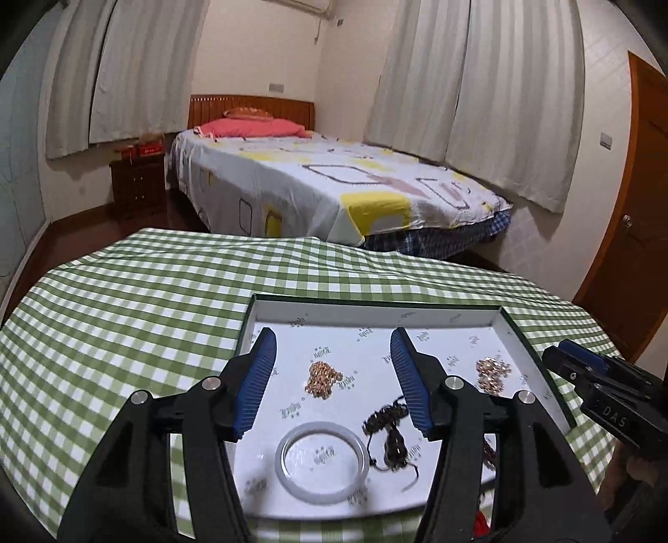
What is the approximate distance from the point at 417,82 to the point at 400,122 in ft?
1.189

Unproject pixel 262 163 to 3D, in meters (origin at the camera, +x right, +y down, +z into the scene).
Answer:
(-0.210, -0.311, 0.687)

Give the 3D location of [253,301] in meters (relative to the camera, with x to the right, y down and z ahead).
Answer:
(-0.085, 0.033, 0.259)

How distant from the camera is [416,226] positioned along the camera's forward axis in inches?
25.25

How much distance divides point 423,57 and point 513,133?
89.8cm

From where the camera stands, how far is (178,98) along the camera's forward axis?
1.474m

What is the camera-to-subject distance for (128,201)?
4.708ft

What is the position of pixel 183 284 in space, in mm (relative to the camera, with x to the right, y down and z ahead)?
(-203, 20, 303)

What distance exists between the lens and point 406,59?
1469mm

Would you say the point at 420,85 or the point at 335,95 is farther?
the point at 335,95

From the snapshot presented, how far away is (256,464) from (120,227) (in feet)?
6.550

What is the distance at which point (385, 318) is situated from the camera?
0.292 metres

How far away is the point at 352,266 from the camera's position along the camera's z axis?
43.1 centimetres

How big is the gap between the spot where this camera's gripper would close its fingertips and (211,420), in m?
0.082

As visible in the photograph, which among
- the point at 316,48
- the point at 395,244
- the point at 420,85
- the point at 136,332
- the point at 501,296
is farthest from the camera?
the point at 316,48

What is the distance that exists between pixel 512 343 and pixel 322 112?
2821 millimetres

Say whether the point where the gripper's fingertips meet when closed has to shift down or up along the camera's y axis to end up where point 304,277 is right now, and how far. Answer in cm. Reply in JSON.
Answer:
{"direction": "up", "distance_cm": 2.3}

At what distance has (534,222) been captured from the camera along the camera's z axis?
4.165ft

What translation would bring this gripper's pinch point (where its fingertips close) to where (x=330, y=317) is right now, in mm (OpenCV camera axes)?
(-5, 18, 152)

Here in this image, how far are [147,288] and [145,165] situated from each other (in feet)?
5.859

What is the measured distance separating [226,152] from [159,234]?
60.2 centimetres

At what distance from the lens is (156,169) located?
1489mm

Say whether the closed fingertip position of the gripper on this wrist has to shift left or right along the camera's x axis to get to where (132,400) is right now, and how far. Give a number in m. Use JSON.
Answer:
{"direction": "left", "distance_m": 0.065}

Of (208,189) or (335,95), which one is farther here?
(335,95)

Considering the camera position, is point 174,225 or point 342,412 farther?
point 174,225

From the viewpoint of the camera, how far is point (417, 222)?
0.642 meters

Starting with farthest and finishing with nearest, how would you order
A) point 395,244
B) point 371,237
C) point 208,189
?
point 208,189, point 395,244, point 371,237
